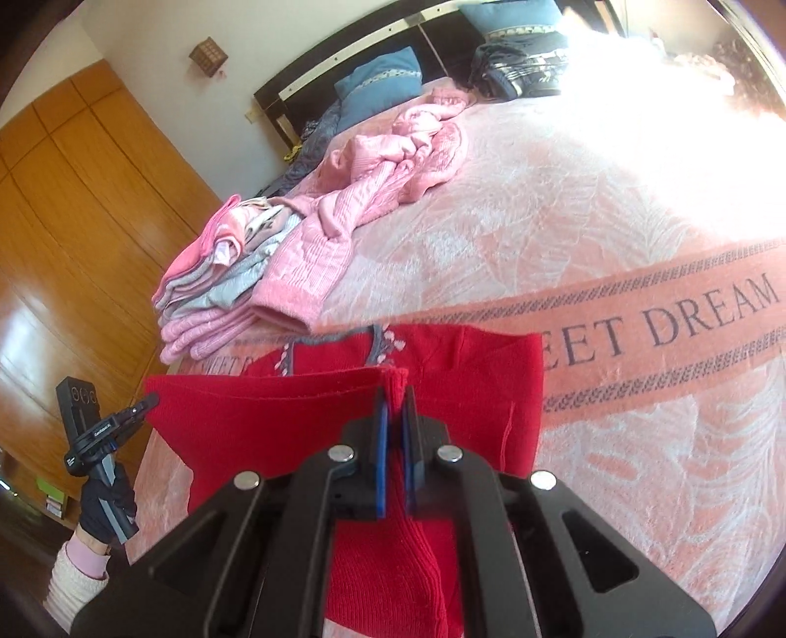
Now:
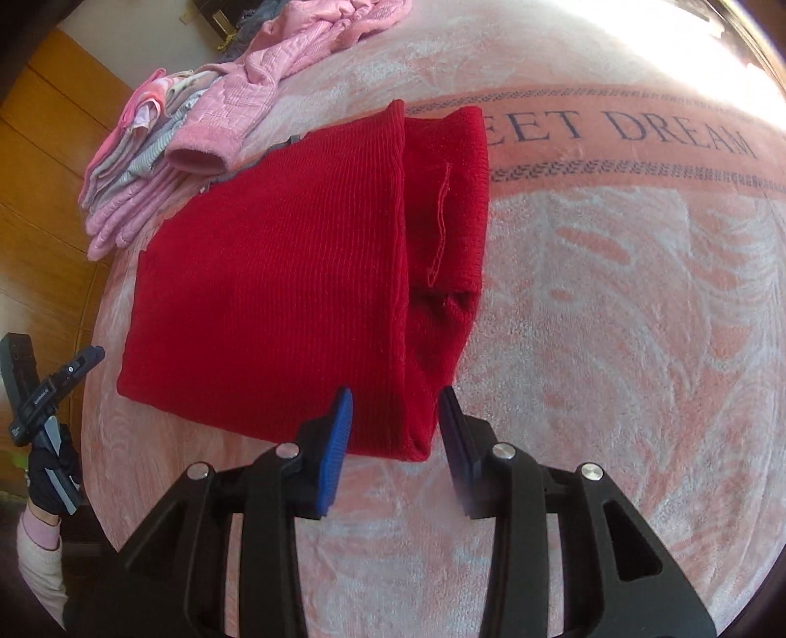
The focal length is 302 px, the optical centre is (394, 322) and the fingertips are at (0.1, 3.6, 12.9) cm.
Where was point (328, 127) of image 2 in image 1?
[409, 323]
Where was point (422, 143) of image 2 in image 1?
[491, 369]
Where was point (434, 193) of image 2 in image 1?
[499, 434]
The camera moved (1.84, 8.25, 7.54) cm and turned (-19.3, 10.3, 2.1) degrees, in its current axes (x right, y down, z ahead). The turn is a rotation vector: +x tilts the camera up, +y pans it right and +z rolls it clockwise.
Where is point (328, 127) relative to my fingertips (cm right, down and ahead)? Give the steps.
In image 1: (409, 323)
Lens distortion: too large to triangulate
Depth by eye ≈ 24.9 cm
Right of the camera ≈ -6.5 cm
Down from the camera ≈ -19.3 cm
From the fingertips = (right, down, depth) - fingertips = (-6.5, -19.3, 24.9) - (0.1, 3.6, 12.9) = (-6.6, -22.9, 12.0) cm
If I closed now, would that point be between the fingertips? no
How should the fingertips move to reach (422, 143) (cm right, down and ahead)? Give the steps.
In image 1: (491, 369)
Lens distortion: too large to triangulate
Depth by eye ≈ 18.5 cm
Right of the camera ≈ 1.9 cm
Down from the camera ≈ -12.6 cm
From the fingertips = (right, down, depth) - fingertips = (1.9, -12.6, 18.5) - (0.1, 3.6, 12.9) = (1.8, -16.2, 5.6) cm
If I closed now, would that point be between the fingertips? no
